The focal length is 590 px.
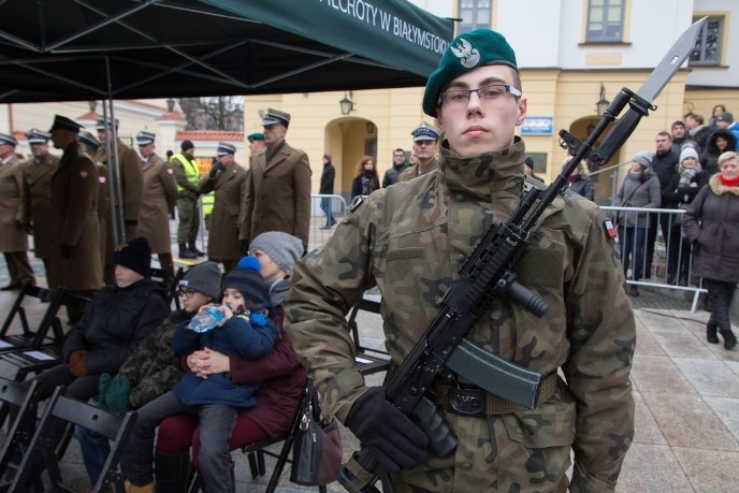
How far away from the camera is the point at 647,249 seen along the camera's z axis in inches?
316

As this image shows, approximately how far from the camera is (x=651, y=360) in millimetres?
5403

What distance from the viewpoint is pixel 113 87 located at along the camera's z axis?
567cm

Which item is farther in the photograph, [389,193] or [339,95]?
[339,95]

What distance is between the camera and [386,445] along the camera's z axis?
1514 mm

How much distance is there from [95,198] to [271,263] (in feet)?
10.7

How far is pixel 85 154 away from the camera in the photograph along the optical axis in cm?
560

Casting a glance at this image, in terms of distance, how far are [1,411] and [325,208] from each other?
8.11 m

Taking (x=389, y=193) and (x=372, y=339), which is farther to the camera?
(x=372, y=339)

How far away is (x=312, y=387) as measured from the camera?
2791mm

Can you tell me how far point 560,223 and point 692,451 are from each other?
9.63ft

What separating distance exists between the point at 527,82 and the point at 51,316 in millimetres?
16635

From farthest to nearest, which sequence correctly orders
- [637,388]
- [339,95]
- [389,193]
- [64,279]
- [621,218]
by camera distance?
1. [339,95]
2. [621,218]
3. [64,279]
4. [637,388]
5. [389,193]

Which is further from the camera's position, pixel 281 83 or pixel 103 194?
pixel 103 194

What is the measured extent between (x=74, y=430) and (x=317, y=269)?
7.37 feet

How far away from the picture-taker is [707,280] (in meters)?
5.90

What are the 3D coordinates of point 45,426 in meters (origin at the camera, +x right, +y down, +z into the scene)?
(-1.37, 0.76, 2.51)

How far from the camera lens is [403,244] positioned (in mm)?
1613

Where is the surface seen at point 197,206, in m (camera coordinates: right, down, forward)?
(-3.24, -0.74, 11.20)

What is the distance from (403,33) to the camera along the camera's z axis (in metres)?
3.82

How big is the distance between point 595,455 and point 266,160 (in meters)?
4.94

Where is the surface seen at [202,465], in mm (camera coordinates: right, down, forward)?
(-736, 968, 2582)

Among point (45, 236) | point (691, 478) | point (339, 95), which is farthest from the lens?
point (339, 95)
